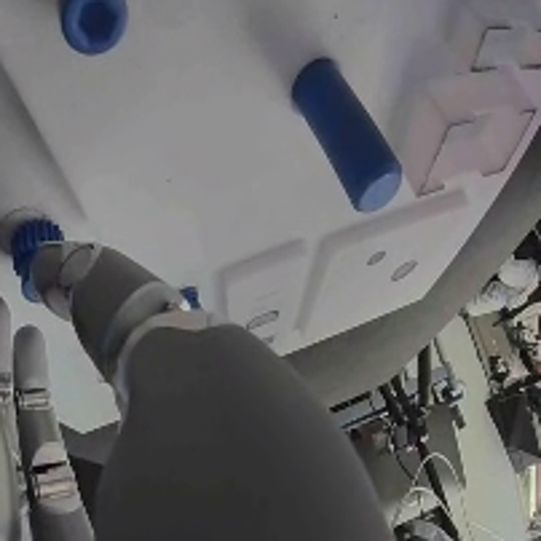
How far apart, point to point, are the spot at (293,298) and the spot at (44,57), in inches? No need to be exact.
8 inches
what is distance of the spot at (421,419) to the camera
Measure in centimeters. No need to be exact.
89 centimeters
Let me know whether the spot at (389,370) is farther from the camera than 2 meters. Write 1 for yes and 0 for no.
0
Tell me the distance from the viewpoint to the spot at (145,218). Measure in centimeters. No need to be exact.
13 centimeters
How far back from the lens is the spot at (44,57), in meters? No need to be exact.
0.07 meters
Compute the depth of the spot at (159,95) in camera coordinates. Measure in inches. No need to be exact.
4 inches
